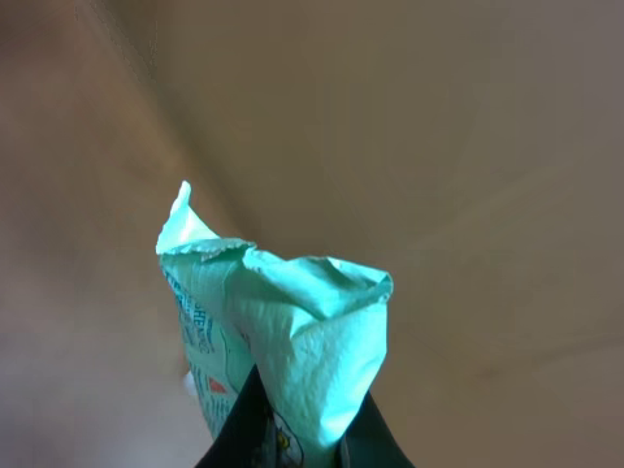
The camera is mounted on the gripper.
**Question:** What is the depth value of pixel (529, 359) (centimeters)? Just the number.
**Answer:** 35

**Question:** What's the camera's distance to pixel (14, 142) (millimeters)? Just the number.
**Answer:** 429

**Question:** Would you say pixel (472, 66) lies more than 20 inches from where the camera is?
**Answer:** No.

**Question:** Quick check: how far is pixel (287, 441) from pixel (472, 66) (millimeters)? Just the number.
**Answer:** 301

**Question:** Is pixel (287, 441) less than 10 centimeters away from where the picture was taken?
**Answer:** Yes.

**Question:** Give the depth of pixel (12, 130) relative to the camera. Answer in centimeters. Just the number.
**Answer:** 43

